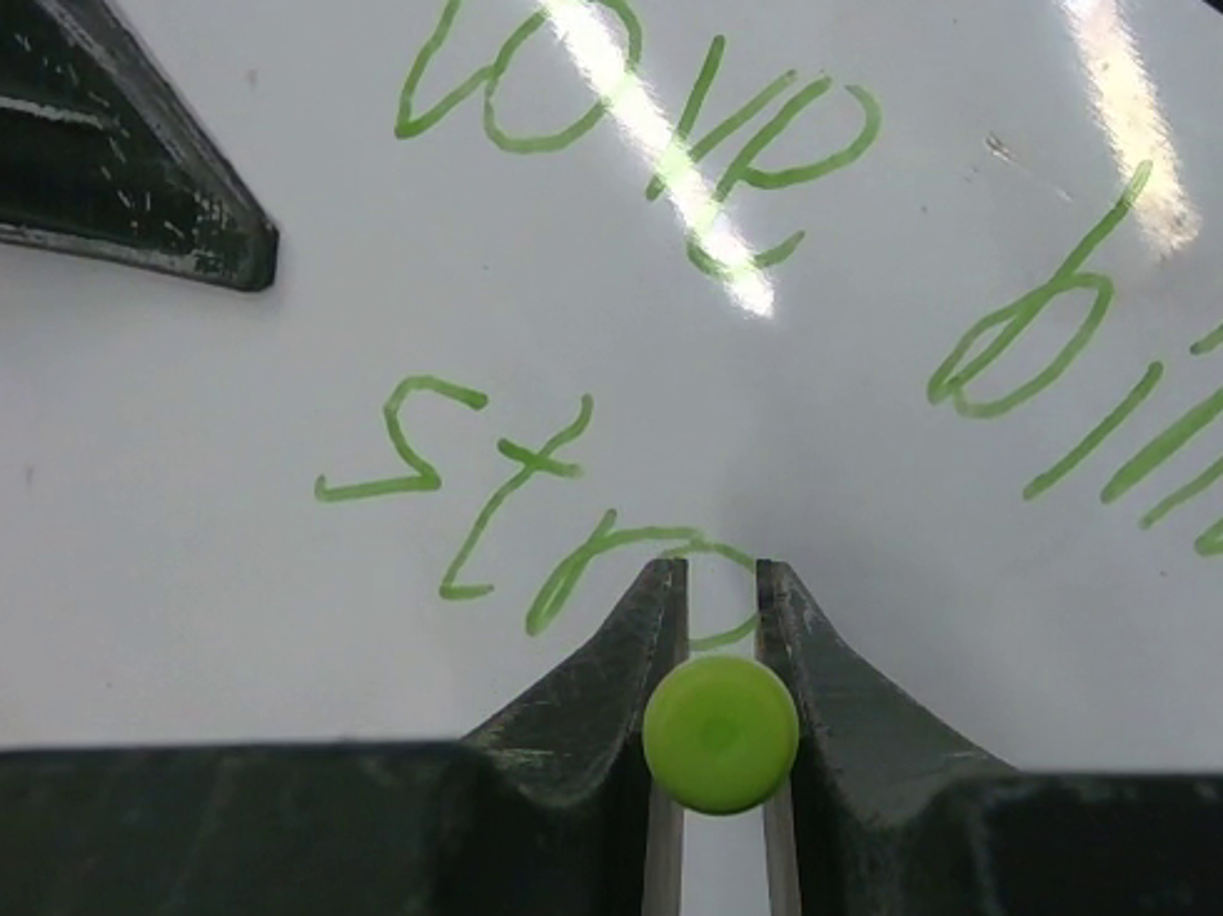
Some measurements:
Looking at the green marker, how wide is it, in centimetres? roughly 1.3 cm
How far away does the green marker sit from the point where this was shot, in centimetres? roughly 8.3 cm
